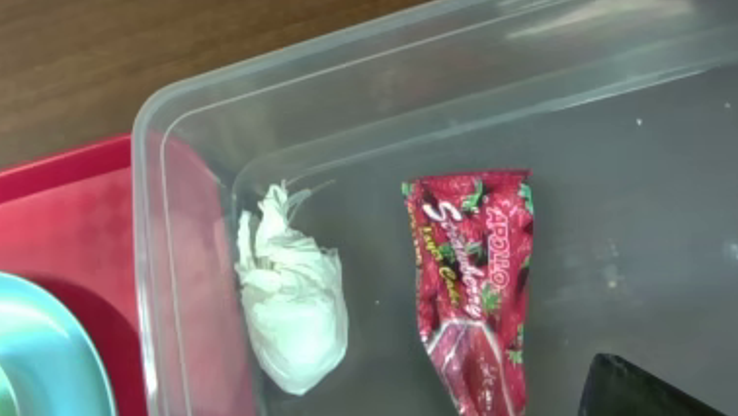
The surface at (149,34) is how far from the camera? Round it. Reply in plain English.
About 14 inches.
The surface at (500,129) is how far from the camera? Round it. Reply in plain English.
About 12 inches.
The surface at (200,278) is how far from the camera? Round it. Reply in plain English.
About 10 inches.
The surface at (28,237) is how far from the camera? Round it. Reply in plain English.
About 13 inches.
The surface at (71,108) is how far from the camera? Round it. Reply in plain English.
About 14 inches.
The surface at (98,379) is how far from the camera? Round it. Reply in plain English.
About 11 inches.
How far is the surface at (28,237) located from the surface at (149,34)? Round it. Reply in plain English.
That's roughly 5 inches.
